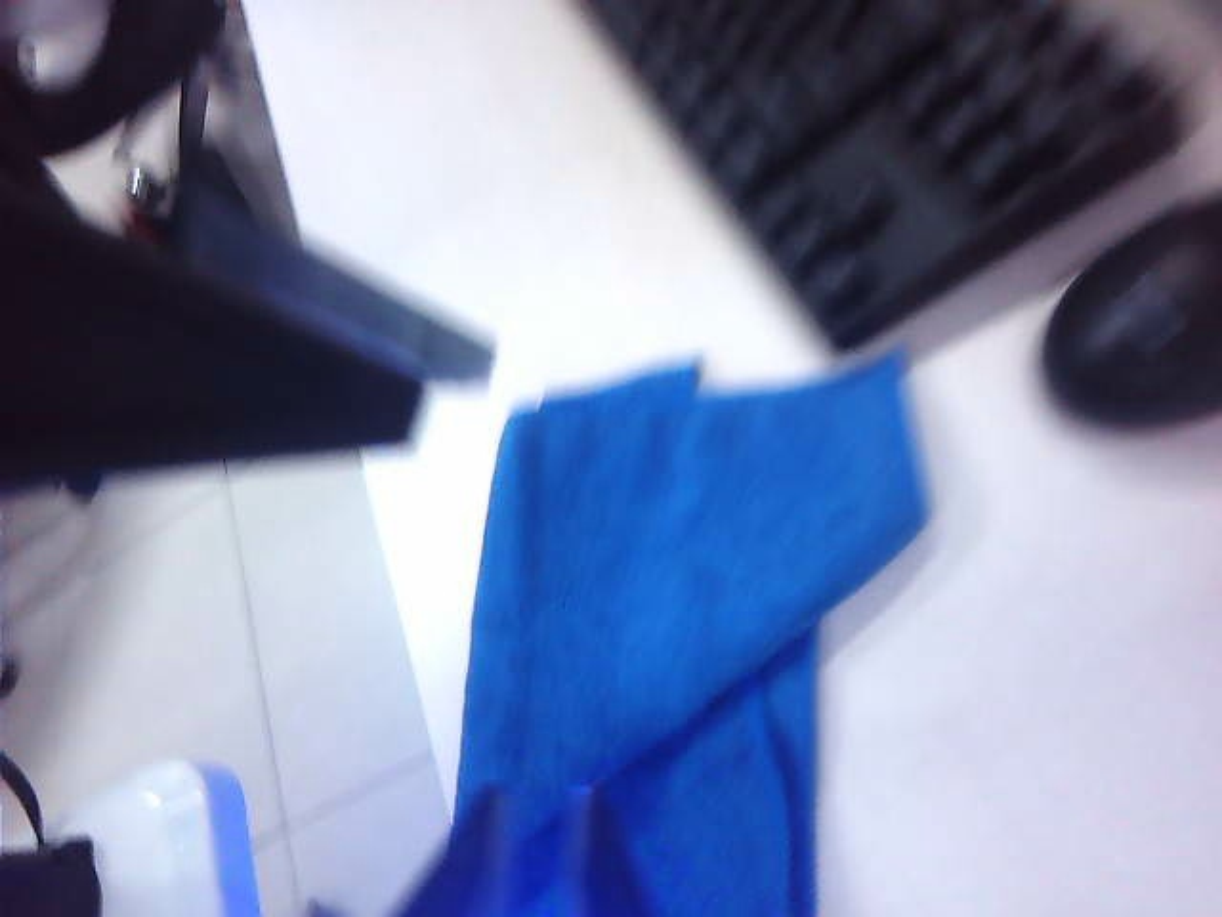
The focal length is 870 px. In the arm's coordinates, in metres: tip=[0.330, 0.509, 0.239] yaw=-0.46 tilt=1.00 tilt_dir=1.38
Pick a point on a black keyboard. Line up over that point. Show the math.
Black keyboard: pixel (888, 142)
Going straight down, the gripper lands at: (854, 815)
Error right in the image: about 0.036 m
Error up in the image: about 0.218 m
Image right, in the arm's axes = (cos(yaw), sin(yaw)) = (cos(-0.46), sin(-0.46)) = (0.896, -0.444)
Image up, in the arm's axes = (-sin(yaw), cos(yaw)) = (0.444, 0.896)
Move = error right * image right + error up * image up = 0.036 * (0.896, -0.444) + 0.218 * (0.444, 0.896) = (0.129, 0.179) m
New position = tip + move = (0.330, 0.509) + (0.129, 0.179) = (0.459, 0.688) m
Distance to move = sqrt(0.129^2 + 0.179^2) = 0.221 m
Lined up already (within 0.02 m)? 0.221 >= 0.02, so no
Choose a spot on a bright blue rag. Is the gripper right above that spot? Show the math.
Bright blue rag: pixel (676, 533)
Going straight down, the gripper lands at: (854, 815)
Error right in the image: about -0.052 m
Error up in the image: about 0.091 m
Image right, in the arm's axes = (cos(yaw), sin(yaw)) = (cos(-0.46), sin(-0.46)) = (0.896, -0.444)
Image up, in the arm's axes = (-sin(yaw), cos(yaw)) = (0.444, 0.896)
Move = error right * image right + error up * image up = -0.052 * (0.896, -0.444) + 0.091 * (0.444, 0.896) = (-0.006, 0.105) m
New position = tip + move = (0.330, 0.509) + (-0.006, 0.105) = (0.324, 0.614) m
Distance to move = sqrt((-0.006)^2 + 0.105^2) = 0.105 m
Lined up (within 0.02 m)? 0.105 >= 0.02, so no
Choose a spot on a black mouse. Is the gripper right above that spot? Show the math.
Black mouse: pixel (1135, 333)
Going straight down, the gripper lands at: (854, 815)
Error right in the image: about 0.095 m
Error up in the image: about 0.128 m
Image right, in the arm's axes = (cos(yaw), sin(yaw)) = (cos(-0.46), sin(-0.46)) = (0.896, -0.444)
Image up, in the arm's axes = (-sin(yaw), cos(yaw)) = (0.444, 0.896)
Move = error right * image right + error up * image up = 0.095 * (0.896, -0.444) + 0.128 * (0.444, 0.896) = (0.142, 0.073) m
New position = tip + move = (0.330, 0.509) + (0.142, 0.073) = (0.472, 0.582) m
Distance to move = sqrt(0.142^2 + 0.073^2) = 0.160 m
Lined up (within 0.02 m)? 0.160 >= 0.02, so no
